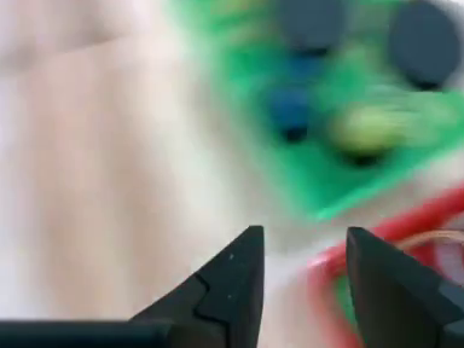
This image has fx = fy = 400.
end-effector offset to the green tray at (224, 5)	4 cm to the left, 7 cm up, 16 cm forward.
